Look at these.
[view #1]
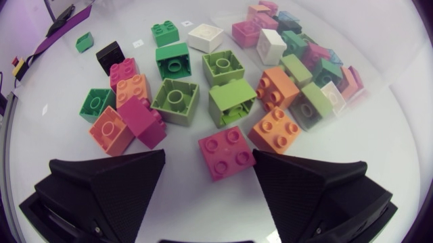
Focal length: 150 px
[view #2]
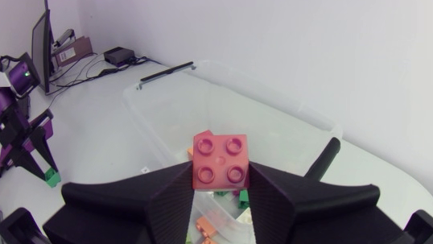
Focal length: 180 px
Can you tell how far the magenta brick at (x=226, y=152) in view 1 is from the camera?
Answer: 0.101 m
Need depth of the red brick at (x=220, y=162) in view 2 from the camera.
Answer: 0.094 m
